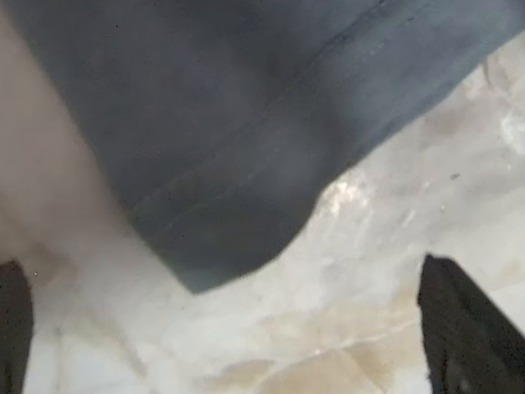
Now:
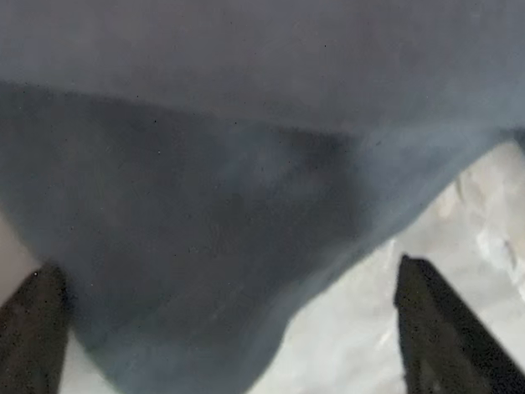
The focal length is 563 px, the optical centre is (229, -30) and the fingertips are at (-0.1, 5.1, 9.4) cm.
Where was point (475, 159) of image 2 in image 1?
[503, 42]
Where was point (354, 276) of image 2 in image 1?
[384, 151]
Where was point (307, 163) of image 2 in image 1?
[340, 35]
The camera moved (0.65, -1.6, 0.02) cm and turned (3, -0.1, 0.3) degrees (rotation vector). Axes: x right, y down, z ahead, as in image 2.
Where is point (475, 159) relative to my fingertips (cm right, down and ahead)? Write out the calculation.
Same point in image 1: (503, 42)
Lens distortion: small, but non-square pixels can throw off triangulation
Depth by eye ≈ 10.9 cm
Right of the camera ≈ 4.8 cm
Down from the camera ≈ 3.4 cm
From the fingertips = (right, down, depth) - fingertips = (4.8, 3.4, 10.9) - (-0.1, 5.1, 9.4) = (4.9, -1.7, 1.5) cm
Would the fingertips close on that exact spot? no
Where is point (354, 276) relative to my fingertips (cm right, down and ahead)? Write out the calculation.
Same point in image 1: (384, 151)
Lens distortion: small, but non-square pixels can throw off triangulation
Depth by eye ≈ 10.9 cm
Right of the camera ≈ 2.4 cm
Down from the camera ≈ 5.5 cm
From the fingertips = (right, down, depth) - fingertips = (2.4, 5.5, 10.9) - (-0.1, 5.1, 9.4) = (2.5, 0.4, 1.5) cm
Would the fingertips close on that exact spot? maybe
